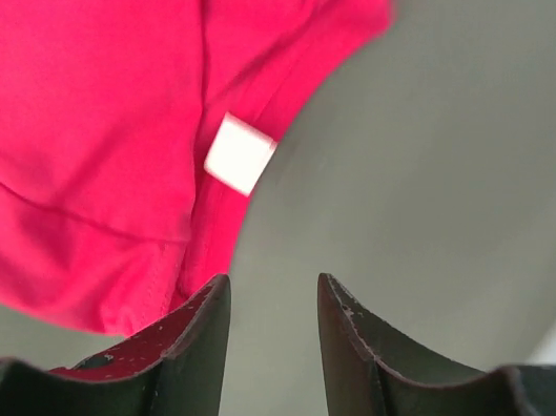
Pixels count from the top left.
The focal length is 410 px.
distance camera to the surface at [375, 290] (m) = 0.24
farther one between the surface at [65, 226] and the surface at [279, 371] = surface at [279, 371]
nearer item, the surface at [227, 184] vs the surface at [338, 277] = surface at [227, 184]
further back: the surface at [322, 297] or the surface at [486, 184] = surface at [486, 184]
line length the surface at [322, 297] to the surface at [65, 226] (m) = 0.14
